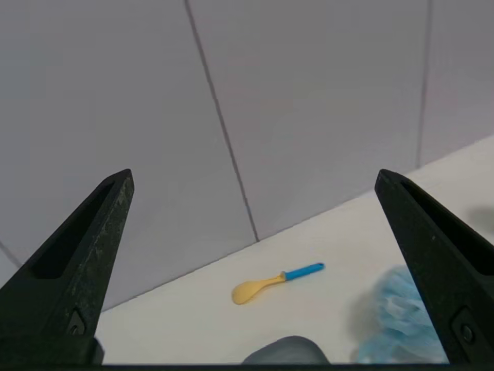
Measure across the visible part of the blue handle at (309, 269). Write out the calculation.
Real span ≈ 7.5 cm
Edge pixels: (284, 277), (324, 266)
Span in the image = √((324 − 284)² + (277 − 266)²) = 41 px
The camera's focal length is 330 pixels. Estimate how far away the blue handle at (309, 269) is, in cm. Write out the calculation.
Depth = focal length × real span / span in the image = 330 × 7.5 / 41 = 60.4 cm
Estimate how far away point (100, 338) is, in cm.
61.8
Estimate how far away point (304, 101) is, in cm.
56.5
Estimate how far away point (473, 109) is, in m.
0.705
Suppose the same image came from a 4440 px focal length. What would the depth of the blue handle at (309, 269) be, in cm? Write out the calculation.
Depth = focal length × real span / span in the image = 4440 × 7.5 / 41 = 812.2 cm
